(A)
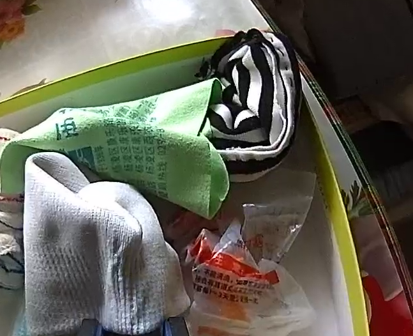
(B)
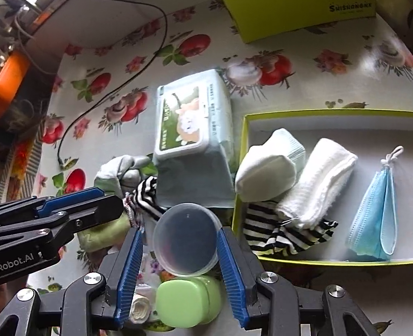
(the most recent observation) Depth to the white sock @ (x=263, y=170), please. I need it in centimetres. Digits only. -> 20.1
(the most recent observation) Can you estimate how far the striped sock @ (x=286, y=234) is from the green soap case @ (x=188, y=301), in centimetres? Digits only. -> 10.8
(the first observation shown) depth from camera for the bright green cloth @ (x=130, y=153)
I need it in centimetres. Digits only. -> 14.0
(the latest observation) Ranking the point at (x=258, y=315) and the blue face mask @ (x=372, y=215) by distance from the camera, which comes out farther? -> blue face mask @ (x=372, y=215)
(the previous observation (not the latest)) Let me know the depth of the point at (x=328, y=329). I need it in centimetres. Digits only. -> 15.3
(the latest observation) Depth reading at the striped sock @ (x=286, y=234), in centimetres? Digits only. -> 20.3
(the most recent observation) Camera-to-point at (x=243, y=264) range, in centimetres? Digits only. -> 8.9
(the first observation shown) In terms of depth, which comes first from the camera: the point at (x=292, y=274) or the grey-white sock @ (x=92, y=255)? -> grey-white sock @ (x=92, y=255)
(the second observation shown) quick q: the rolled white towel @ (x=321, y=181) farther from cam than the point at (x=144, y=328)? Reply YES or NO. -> NO
